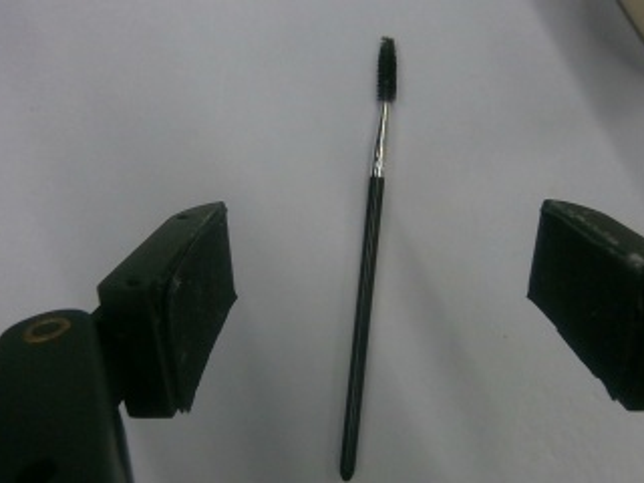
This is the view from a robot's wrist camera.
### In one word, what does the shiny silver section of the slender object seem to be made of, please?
Metal

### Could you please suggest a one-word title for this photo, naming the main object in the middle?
Brush

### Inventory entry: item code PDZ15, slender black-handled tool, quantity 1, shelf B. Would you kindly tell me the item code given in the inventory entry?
The item code is PDZ15.

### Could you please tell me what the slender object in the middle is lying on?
It is lying on a plain, pale grey surface.

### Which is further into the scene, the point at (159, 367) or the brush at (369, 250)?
The brush at (369, 250).

